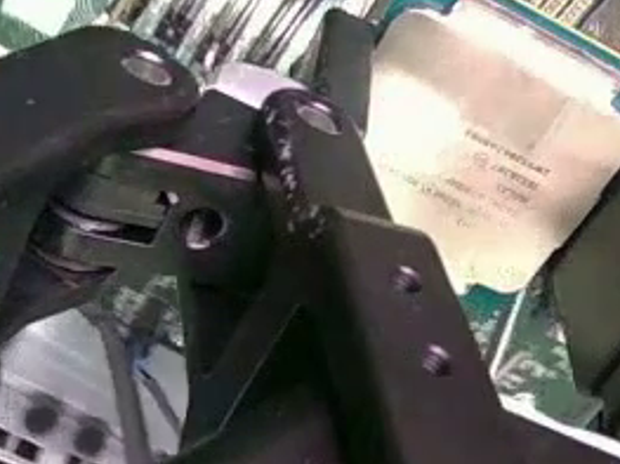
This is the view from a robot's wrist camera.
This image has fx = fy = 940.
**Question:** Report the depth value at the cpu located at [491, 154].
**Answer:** ~14.3 cm

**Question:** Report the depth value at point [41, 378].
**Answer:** ~30.9 cm

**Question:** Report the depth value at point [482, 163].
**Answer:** ~14.4 cm

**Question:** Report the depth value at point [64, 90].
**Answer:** ~9.6 cm

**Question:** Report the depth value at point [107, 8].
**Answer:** ~21.9 cm

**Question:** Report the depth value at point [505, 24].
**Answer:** ~13.4 cm

